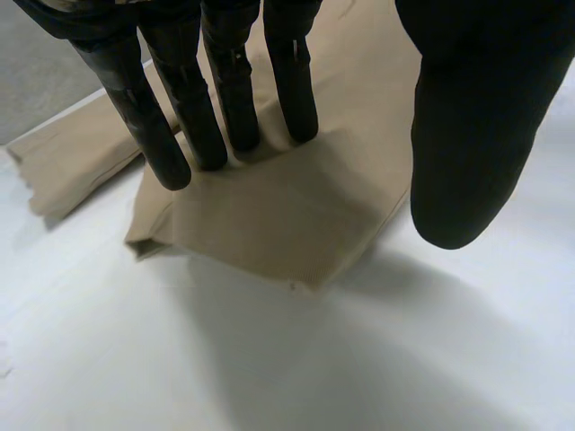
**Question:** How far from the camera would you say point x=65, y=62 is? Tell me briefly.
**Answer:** The distance from the camera to point x=65, y=62 is 0.622 m.

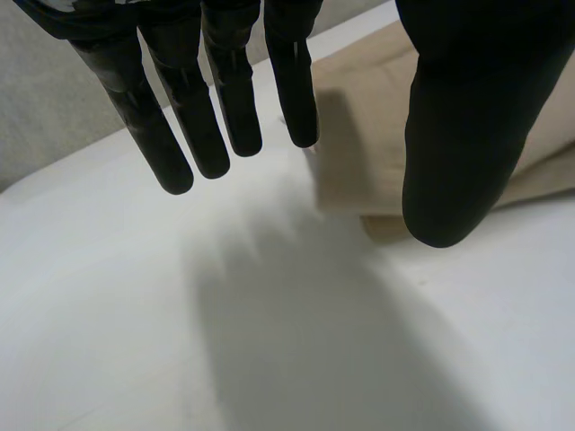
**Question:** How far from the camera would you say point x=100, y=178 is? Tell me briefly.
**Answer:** The distance from the camera to point x=100, y=178 is 0.462 m.

